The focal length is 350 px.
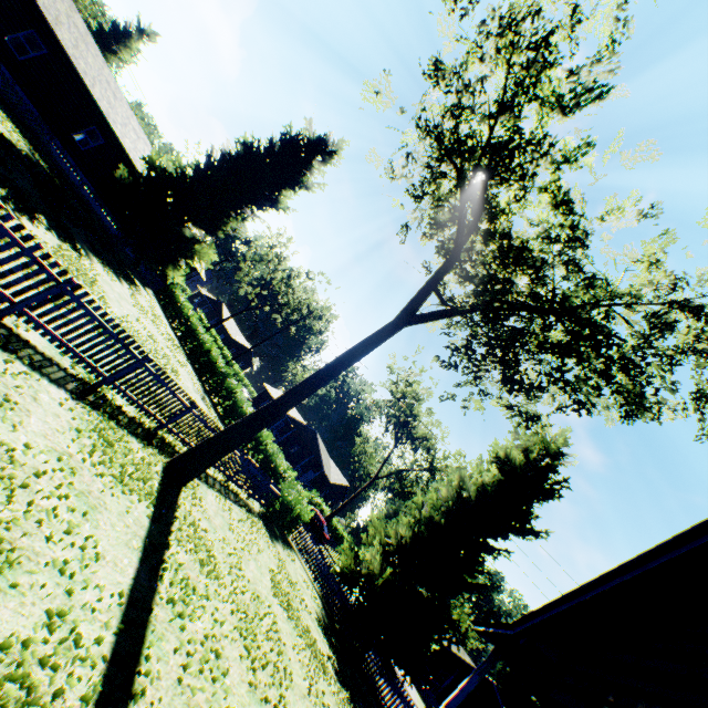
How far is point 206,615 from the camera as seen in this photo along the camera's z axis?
686cm

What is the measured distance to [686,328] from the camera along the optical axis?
12289 mm

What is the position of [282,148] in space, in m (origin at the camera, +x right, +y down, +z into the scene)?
(-5.83, -16.77, 28.94)

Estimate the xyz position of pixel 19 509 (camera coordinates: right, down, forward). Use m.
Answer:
(-4.01, 1.86, 4.24)

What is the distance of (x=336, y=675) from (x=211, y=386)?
19302 millimetres

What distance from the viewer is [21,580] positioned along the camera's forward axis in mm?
3795

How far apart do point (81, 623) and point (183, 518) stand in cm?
474

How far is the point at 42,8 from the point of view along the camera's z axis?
19297 mm

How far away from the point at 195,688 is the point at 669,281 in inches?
646

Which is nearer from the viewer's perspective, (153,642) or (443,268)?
(153,642)

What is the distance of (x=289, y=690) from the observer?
826 centimetres

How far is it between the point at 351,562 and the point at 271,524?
453 centimetres

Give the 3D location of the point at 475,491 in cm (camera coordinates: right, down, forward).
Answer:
(645, 733, 1884)

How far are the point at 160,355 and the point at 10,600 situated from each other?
53.1 feet

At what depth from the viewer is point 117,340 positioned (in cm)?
808

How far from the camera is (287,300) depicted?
62.4 metres

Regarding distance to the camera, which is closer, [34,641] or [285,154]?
[34,641]

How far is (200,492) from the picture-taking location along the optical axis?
35.7 feet

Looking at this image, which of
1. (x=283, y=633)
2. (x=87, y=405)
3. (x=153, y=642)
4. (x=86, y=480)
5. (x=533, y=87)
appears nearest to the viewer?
(x=153, y=642)

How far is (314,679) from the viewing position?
1028 centimetres

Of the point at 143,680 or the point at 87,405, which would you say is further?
the point at 87,405

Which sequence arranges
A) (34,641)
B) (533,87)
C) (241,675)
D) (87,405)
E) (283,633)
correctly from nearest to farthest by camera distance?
(34,641) → (241,675) → (87,405) → (533,87) → (283,633)

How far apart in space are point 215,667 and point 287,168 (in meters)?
31.0
